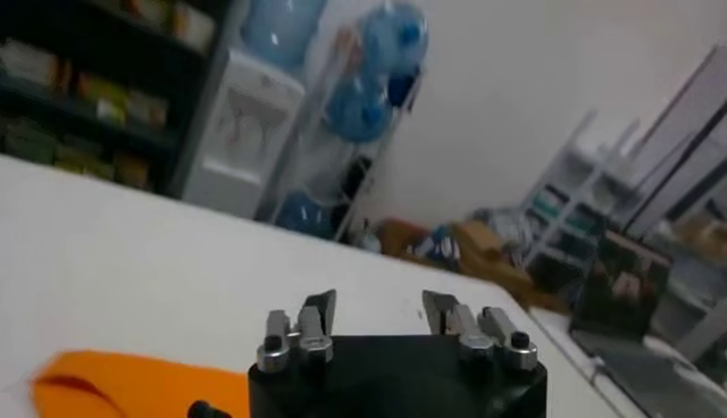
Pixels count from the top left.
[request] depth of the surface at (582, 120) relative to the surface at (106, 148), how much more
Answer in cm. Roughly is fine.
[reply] about 77 centimetres
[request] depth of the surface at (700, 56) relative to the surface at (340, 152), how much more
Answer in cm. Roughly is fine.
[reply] about 40 centimetres
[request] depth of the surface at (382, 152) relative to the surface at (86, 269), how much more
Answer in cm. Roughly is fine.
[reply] about 133 centimetres
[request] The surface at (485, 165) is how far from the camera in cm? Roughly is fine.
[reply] about 235 centimetres
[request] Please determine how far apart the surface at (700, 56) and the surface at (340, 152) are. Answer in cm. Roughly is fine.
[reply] about 245 centimetres
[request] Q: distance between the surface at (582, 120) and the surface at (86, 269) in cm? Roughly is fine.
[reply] about 271 centimetres
